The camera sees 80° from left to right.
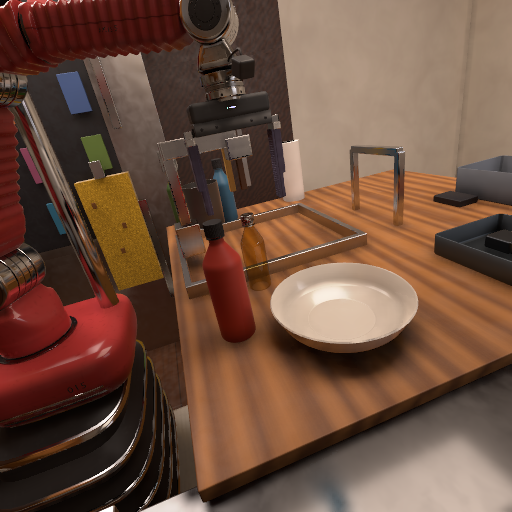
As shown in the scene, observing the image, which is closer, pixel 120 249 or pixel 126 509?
pixel 126 509

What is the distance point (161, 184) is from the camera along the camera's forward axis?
161.7 cm

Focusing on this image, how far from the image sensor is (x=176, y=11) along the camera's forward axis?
16.37 inches

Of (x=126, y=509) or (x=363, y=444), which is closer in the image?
(x=363, y=444)

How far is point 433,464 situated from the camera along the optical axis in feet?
1.00

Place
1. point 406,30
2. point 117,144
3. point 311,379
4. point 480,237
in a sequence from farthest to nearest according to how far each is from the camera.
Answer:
1. point 406,30
2. point 117,144
3. point 480,237
4. point 311,379

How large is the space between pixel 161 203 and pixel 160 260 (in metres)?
0.32

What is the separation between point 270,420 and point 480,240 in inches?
23.45

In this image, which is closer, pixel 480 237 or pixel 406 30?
pixel 480 237

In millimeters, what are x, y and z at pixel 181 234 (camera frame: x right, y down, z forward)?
(-185, -54, 751)

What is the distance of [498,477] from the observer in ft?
0.93

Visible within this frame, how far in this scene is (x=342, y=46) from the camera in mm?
2837

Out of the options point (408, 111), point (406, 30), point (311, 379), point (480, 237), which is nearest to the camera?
point (311, 379)

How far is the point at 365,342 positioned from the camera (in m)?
0.38

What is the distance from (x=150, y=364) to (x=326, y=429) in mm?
892

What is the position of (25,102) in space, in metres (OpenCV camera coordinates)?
(-0.480, -0.320, 0.628)

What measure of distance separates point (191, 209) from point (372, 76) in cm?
296.1

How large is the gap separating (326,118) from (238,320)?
10.010ft

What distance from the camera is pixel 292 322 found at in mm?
489

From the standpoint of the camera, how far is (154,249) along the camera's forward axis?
5.507 feet

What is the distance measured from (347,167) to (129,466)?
323.4 cm

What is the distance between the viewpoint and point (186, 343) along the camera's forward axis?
1.682 feet

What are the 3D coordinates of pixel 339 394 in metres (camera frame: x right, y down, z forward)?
(0.103, 0.171, 0.372)
